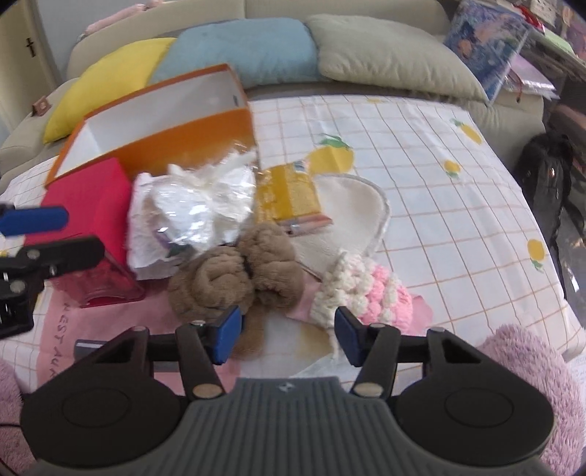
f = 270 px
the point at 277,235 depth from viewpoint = 24.6 cm
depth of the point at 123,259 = 24.2 cm
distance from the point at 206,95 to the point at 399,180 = 36.0 cm
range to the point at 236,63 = 48.8 cm
